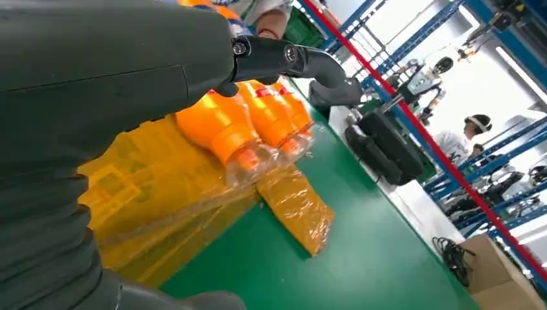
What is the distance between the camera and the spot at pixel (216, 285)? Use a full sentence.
As far as I can tell, the spot at pixel (216, 285) is 23.8 centimeters from the camera.
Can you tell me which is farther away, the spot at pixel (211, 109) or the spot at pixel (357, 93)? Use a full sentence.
Seen from the camera, of the spot at pixel (211, 109) and the spot at pixel (357, 93) the further one is the spot at pixel (357, 93).
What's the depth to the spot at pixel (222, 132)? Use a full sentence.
The camera is separated from the spot at pixel (222, 132) by 28.9 centimeters.
